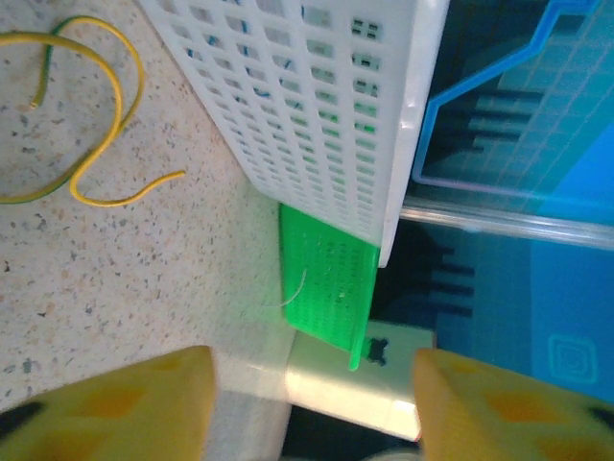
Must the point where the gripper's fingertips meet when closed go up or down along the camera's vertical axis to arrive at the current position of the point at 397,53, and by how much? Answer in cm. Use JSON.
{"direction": "up", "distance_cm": 7.6}

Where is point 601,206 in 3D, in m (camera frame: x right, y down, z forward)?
(0.562, -0.046, 0.705)

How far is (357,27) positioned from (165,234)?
0.427ft

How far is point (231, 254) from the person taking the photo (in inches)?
10.44

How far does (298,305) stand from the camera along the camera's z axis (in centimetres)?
41.2

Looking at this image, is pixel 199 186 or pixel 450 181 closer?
pixel 199 186

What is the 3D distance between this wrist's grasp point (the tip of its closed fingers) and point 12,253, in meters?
0.090

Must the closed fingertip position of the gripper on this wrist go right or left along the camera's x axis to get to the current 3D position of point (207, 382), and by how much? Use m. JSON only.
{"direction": "left", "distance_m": 0.024}

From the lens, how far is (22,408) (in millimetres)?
63

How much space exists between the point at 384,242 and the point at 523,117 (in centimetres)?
52.1

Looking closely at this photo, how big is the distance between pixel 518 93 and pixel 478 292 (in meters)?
0.385

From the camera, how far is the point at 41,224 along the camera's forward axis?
113 mm

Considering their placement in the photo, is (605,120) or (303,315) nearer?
(303,315)

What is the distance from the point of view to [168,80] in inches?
6.39

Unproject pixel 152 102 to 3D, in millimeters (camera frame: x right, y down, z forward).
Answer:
(-64, -53, 154)

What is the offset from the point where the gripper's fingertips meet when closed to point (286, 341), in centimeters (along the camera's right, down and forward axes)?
(-2.9, 11.4, 40.5)

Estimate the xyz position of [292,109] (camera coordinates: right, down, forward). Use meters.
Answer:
(-0.006, -0.045, 0.140)

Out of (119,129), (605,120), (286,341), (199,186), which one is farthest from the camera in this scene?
(605,120)

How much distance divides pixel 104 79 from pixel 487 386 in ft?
0.471

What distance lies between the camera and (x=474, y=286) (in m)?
0.752

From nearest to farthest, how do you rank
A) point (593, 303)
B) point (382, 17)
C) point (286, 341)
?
1. point (382, 17)
2. point (286, 341)
3. point (593, 303)

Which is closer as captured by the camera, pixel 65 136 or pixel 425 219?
pixel 65 136

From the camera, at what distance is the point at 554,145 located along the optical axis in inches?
23.94

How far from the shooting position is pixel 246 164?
228 mm

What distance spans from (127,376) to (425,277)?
29.85 inches

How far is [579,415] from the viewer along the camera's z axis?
6.0 centimetres

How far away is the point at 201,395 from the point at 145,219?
3.98 inches
